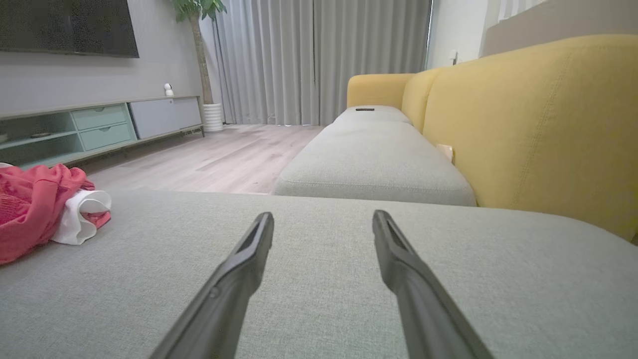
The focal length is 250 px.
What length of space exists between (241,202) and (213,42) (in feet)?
13.606

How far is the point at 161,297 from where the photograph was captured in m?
0.248

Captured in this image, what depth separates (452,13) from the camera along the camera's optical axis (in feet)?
6.900

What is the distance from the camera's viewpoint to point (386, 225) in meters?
0.093

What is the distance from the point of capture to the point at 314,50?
11.329 ft

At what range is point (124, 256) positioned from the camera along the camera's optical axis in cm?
31.0

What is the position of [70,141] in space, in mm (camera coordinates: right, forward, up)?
(-1822, 1713, 421)

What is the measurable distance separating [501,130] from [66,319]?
82.6cm

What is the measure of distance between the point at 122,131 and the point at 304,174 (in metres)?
2.173

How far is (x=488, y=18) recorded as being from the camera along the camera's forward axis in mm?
1402

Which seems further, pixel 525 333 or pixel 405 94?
pixel 405 94

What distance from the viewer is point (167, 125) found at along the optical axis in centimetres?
249.0

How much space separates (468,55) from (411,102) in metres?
0.480

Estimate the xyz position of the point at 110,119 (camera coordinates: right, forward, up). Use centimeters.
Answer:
(-168.8, 192.4, 64.7)

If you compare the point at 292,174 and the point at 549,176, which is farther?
the point at 292,174

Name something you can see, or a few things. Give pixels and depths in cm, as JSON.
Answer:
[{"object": "TV cabinet", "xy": [99, 125], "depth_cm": 185.1}]

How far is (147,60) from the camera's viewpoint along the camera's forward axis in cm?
259.3

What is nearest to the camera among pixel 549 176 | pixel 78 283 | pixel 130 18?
pixel 78 283
